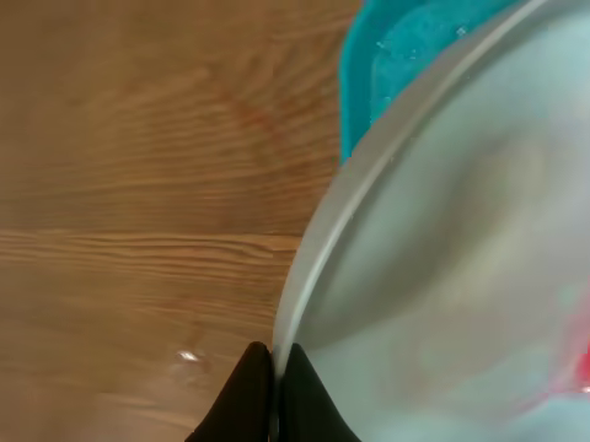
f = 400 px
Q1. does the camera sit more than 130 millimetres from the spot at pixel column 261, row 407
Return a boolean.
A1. false

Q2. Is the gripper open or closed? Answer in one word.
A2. Closed

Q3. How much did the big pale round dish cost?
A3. Can't tell from the photo

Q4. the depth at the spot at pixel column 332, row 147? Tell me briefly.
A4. Roughly 248 millimetres.

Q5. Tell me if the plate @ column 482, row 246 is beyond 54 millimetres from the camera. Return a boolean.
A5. true

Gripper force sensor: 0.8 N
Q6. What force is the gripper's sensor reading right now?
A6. The gripper force sensor reads 0.8 N.

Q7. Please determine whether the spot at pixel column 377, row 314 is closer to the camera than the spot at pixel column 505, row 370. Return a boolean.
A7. true

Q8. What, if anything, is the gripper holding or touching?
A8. The rim of a pale dish

